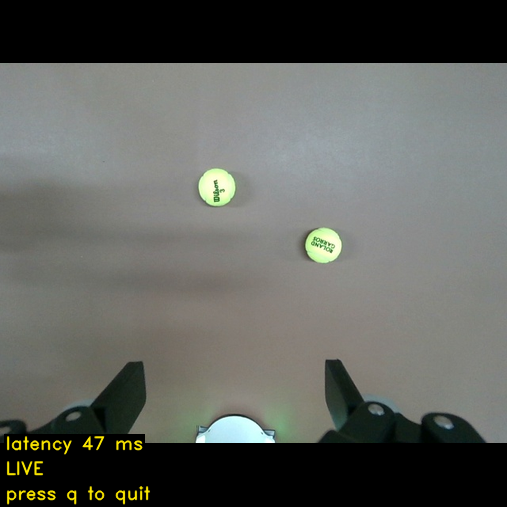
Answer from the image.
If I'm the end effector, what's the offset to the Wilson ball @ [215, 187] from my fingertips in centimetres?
5.6 centimeters to the left, then 13.5 centimeters up, then 40.5 centimeters forward
